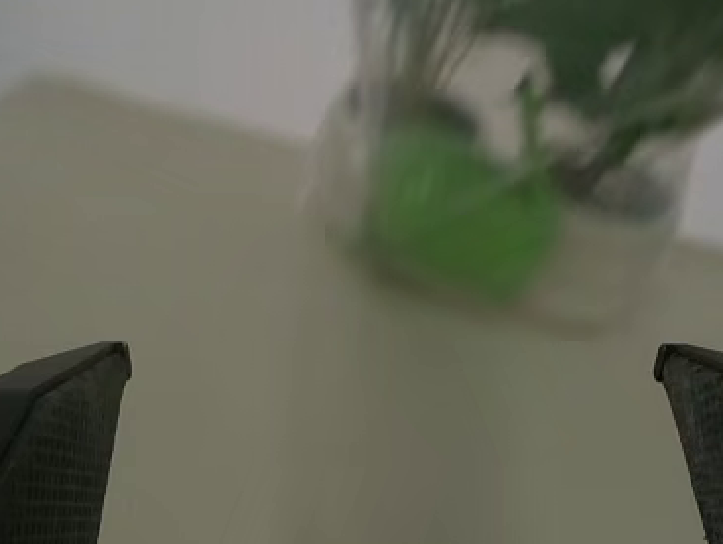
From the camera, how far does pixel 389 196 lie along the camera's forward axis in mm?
431

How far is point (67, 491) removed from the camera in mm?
77

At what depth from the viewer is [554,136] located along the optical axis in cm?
40.6

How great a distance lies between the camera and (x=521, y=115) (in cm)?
40.1

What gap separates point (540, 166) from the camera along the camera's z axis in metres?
0.417

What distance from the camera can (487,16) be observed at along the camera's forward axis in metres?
0.376

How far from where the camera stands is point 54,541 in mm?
73
